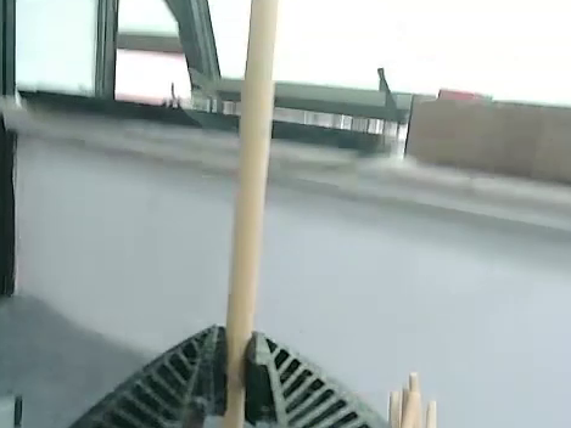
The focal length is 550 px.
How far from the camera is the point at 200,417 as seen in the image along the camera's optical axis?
0.345 ft

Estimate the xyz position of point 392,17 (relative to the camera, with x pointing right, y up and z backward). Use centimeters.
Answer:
(16.2, 29.7, -85.1)

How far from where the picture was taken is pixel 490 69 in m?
0.801

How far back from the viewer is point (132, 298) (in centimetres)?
67.7

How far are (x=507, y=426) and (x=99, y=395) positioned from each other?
39.5cm

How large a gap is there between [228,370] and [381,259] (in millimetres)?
401

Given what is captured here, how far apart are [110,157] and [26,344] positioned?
24.8 centimetres

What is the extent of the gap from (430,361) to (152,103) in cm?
38.1

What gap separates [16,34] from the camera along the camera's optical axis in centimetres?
74.5

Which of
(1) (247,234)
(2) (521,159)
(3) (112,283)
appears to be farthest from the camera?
(3) (112,283)

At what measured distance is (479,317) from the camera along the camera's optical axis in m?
0.477

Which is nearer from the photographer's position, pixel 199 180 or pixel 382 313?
pixel 382 313

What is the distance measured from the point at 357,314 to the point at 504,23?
492 mm

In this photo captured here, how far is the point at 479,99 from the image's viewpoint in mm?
427

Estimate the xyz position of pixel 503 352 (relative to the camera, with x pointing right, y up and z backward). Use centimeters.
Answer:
(18.6, -11.8, -47.0)

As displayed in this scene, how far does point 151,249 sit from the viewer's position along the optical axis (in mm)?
653

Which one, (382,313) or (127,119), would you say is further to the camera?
(127,119)

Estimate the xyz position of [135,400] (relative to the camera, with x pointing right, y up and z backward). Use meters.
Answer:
(-0.027, -0.034, -0.098)

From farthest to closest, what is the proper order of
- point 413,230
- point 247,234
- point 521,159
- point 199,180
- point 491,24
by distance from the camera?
point 491,24 → point 199,180 → point 413,230 → point 521,159 → point 247,234

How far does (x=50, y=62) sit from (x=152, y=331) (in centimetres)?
41.2

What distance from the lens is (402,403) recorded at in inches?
9.90

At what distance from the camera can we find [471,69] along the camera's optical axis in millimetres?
813

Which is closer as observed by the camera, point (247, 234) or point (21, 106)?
point (247, 234)
